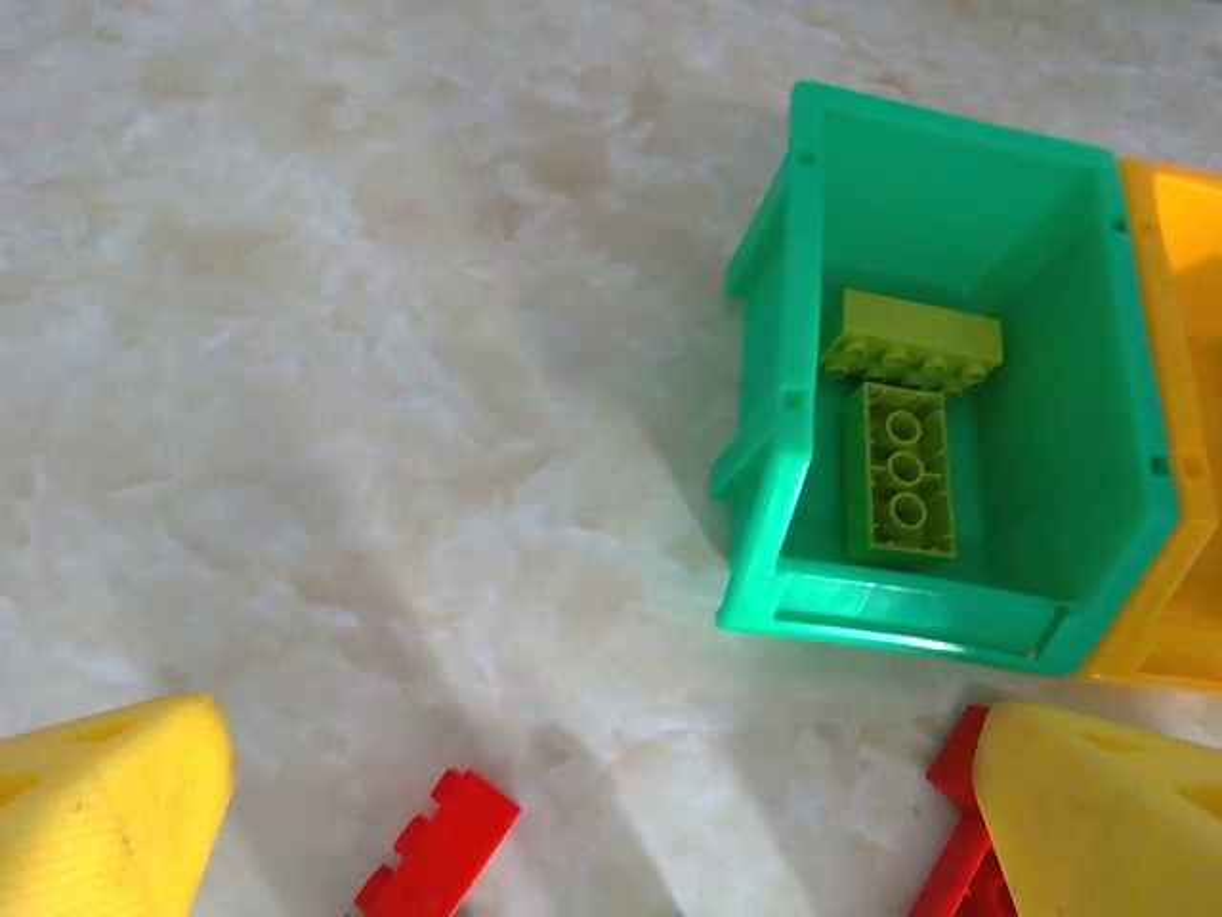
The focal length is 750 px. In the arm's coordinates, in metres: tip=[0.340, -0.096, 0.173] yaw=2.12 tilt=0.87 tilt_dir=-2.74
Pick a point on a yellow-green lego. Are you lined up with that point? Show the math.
Yellow-green lego: pixel (913, 344)
Going straight down, the gripper lands at: (513, 767)
Gap right in the image ≈ 0.137 m
Gap up in the image ≈ 0.146 m
Image right, in the arm's axes = (cos(yaw), sin(yaw)) = (cos(2.12), sin(2.12)) = (-0.522, 0.853)
Image up, in the arm's axes = (-sin(yaw), cos(yaw)) = (-0.853, -0.522)
Move = gap right · image right + gap up · image up = 0.137 · (-0.522, 0.853) + 0.146 · (-0.853, -0.522) = (-0.196, 0.041) m
New position = tip + move = (0.340, -0.096) + (-0.196, 0.041) = (0.144, -0.055) m
Length of the move = √((-0.196)² + 0.041²) = 0.200 m
Lined up (within 0.02 m)? 0.200 ≥ 0.02, so no
